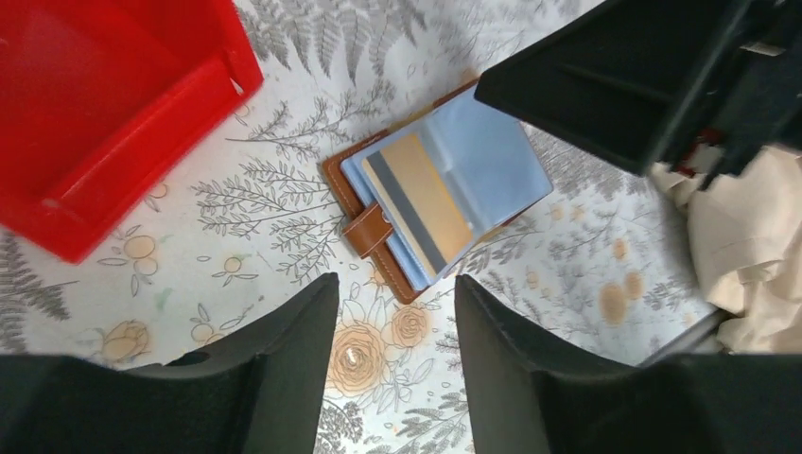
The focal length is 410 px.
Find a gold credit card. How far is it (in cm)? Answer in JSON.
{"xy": [405, 179], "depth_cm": 25.9}
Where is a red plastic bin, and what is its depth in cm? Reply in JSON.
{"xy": [129, 71], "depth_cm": 20.1}
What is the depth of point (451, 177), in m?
0.283
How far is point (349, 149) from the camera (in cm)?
25.3
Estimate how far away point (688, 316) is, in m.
0.437
